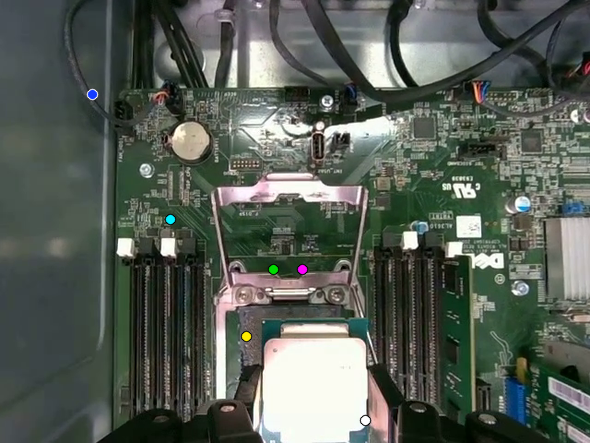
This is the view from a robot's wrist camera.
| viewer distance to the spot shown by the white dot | 150 millimeters |
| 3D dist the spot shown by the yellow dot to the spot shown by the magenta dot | 44 millimeters |
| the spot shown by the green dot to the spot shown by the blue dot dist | 123 millimeters |
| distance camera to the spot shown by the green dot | 191 millimeters |
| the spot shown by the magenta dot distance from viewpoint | 191 millimeters |
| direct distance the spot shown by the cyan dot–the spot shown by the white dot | 133 millimeters |
